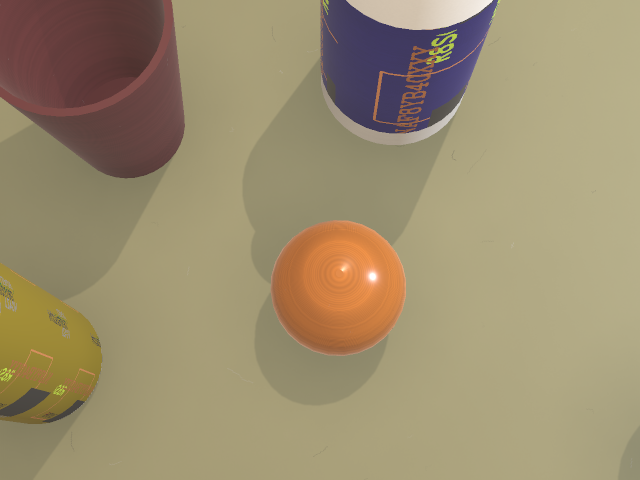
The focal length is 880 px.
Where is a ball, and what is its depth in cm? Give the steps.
Position in the image: (338, 288)
Endpoints: (278, 258), (397, 317)
Size in pixels = sqrt((397 - 278)^2 + (317 - 258)^2) = 133 px
True size: about 5.3 cm
Depth = focal length * true size / size in pixels = 880 * 5.3 / 133 = 35.1 cm
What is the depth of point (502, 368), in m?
0.385
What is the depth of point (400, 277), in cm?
35.3
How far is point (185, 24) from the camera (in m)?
0.426
